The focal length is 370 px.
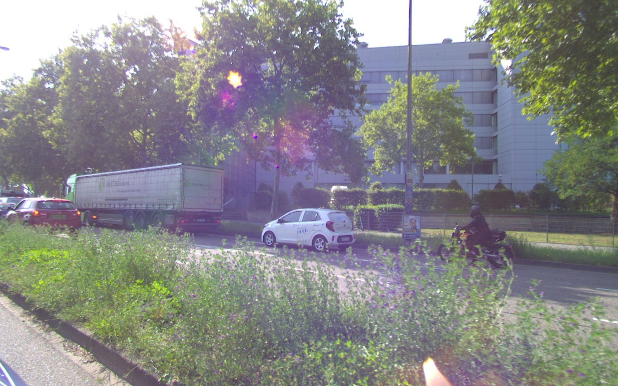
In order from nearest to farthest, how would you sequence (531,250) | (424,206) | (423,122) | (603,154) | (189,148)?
(531,250)
(603,154)
(189,148)
(424,206)
(423,122)

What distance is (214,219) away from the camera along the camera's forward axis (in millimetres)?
19269

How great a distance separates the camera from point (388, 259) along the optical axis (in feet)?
36.3

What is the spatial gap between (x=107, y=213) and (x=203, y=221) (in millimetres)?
9381

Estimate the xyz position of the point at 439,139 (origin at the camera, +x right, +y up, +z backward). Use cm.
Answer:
(1260, 504, -3567)

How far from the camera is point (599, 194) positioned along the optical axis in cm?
2549

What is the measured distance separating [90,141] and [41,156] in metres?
9.45

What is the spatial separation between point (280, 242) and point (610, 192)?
23.4 m

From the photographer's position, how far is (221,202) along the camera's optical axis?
19043 mm

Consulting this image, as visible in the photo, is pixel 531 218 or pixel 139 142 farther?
pixel 139 142

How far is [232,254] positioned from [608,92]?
1465cm

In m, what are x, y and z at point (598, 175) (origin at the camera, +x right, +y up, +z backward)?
(16.64, 0.96, -21.53)

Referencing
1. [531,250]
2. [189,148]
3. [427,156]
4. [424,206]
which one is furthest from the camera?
[427,156]

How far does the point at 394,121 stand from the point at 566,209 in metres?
15.9

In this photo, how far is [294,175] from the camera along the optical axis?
1878cm

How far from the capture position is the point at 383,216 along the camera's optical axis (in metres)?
25.2

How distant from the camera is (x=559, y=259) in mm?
10503

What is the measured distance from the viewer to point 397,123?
3606 centimetres

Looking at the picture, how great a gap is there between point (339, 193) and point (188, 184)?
15304mm

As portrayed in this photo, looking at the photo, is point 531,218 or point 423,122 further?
point 423,122

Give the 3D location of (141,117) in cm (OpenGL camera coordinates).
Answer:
(-1132, 496, -2431)

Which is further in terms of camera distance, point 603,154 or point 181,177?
point 603,154

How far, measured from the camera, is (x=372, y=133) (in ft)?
125
